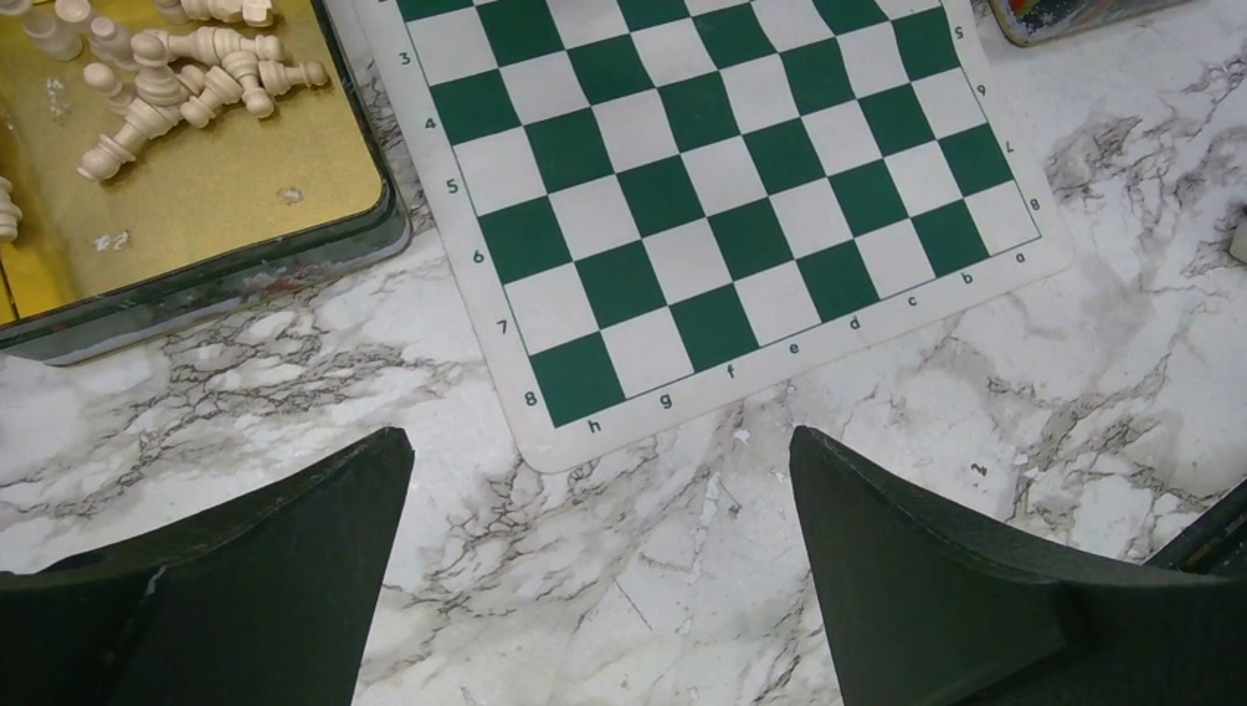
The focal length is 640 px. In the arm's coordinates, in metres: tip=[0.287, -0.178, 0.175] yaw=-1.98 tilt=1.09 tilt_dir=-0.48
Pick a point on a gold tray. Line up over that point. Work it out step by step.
Gold tray: pixel (240, 183)
Where the gripper would land: (564, 469)
Offset right in the image ~ -0.156 m
Offset up in the image ~ 0.133 m
Image right, in the arm's axes = (cos(yaw), sin(yaw)) = (cos(-1.98), sin(-1.98)) = (-0.398, -0.917)
Image up, in the arm's axes = (-sin(yaw), cos(yaw)) = (0.917, -0.398)
Move = offset right * image right + offset up * image up = -0.156 * (-0.398, -0.917) + 0.133 * (0.917, -0.398) = (0.184, 0.090) m
New position = tip + move = (0.287, -0.178) + (0.184, 0.090) = (0.471, -0.088) m
Length of the move = sqrt(0.184**2 + 0.090**2) = 0.205 m
Lined up before moving (within 0.02 m)? 0.205 >= 0.02, so no
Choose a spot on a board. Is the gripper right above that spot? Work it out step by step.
Board: pixel (734, 177)
Where the gripper would land: (564, 469)
Offset right in the image ~ 0.087 m
Offset up in the image ~ 0.154 m
Image right, in the arm's axes = (cos(yaw), sin(yaw)) = (cos(-1.98), sin(-1.98)) = (-0.398, -0.917)
Image up, in the arm's axes = (-sin(yaw), cos(yaw)) = (0.917, -0.398)
Move = offset right * image right + offset up * image up = 0.087 * (-0.398, -0.917) + 0.154 * (0.917, -0.398) = (0.107, -0.141) m
New position = tip + move = (0.287, -0.178) + (0.107, -0.141) = (0.394, -0.319) m
Length of the move = sqrt(0.107**2 + (-0.141)**2) = 0.177 m
Lined up (within 0.02 m)? 0.177 >= 0.02, so no
